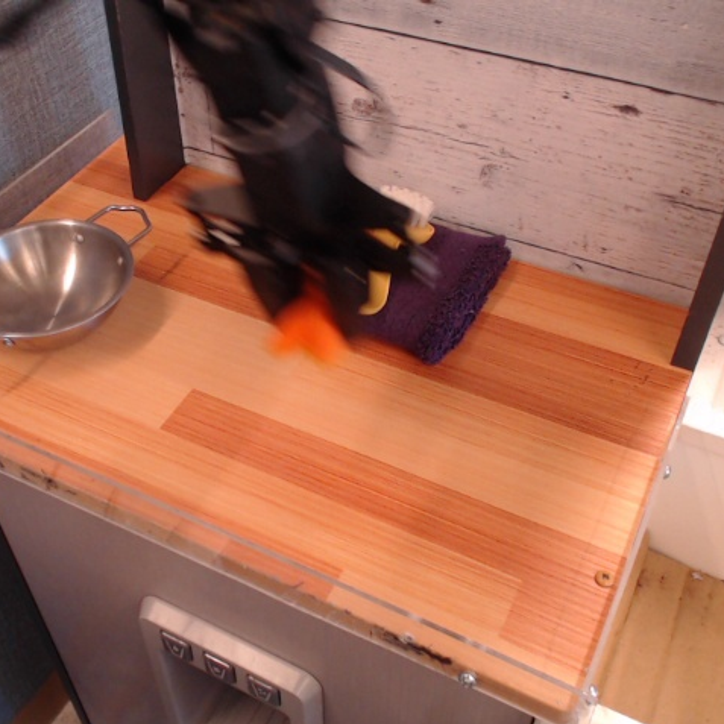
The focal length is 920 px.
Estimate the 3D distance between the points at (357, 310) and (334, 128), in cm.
7.2
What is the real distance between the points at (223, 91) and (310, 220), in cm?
5.9
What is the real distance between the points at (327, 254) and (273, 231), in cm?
2.5
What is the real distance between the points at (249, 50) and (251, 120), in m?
0.028
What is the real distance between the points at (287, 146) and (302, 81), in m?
0.022
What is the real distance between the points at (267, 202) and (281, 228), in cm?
1.2
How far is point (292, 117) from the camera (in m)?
0.309
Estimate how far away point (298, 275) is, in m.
0.399
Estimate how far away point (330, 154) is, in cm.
34.1
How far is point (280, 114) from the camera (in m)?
0.307
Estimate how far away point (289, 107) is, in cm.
30.5
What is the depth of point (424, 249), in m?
0.353
